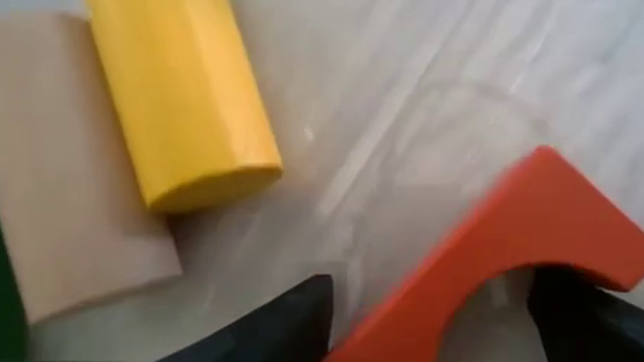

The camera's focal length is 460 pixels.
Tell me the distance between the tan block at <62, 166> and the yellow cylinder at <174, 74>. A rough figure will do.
Approx. 0.03 m.
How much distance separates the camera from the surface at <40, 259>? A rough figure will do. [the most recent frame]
Approx. 0.09 m.
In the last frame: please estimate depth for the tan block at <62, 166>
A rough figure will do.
Approx. 0.09 m.
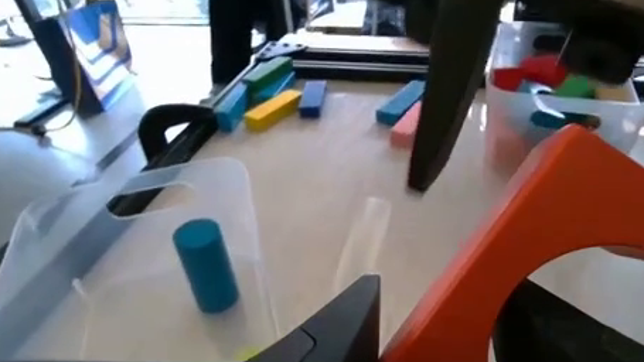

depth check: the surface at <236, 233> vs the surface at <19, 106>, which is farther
The surface at <19, 106>.
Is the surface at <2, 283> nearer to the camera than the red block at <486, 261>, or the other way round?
The red block at <486, 261>.
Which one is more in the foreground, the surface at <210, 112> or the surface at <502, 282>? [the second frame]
The surface at <502, 282>.
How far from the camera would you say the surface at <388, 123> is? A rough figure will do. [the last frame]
Approx. 0.51 m.
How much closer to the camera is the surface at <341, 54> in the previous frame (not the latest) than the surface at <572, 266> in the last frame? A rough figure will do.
0.21 m.
